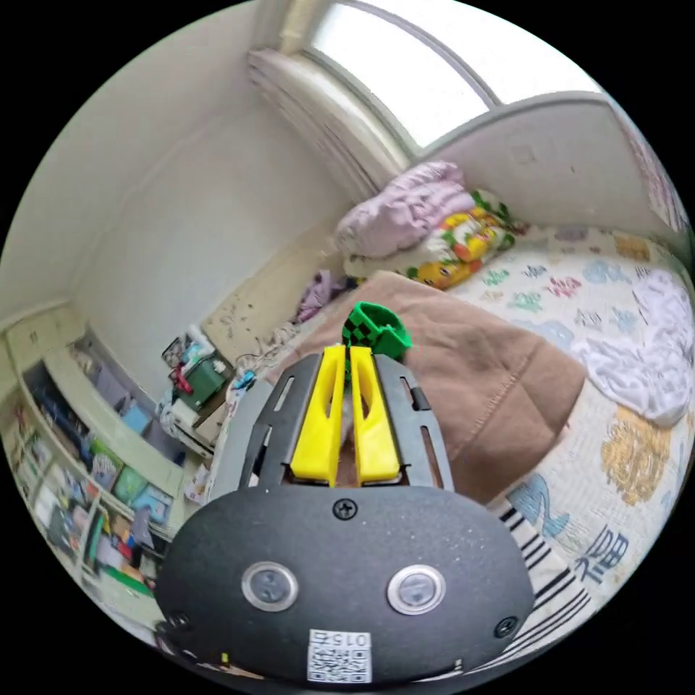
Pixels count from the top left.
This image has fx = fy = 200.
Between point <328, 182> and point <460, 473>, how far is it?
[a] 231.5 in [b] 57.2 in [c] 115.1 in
c
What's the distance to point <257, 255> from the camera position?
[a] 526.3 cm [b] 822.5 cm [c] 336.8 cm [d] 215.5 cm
d
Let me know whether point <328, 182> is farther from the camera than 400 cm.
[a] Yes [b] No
b
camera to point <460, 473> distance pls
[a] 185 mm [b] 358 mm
a
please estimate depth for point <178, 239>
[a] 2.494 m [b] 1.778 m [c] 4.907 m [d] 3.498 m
b
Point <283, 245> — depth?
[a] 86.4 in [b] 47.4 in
a
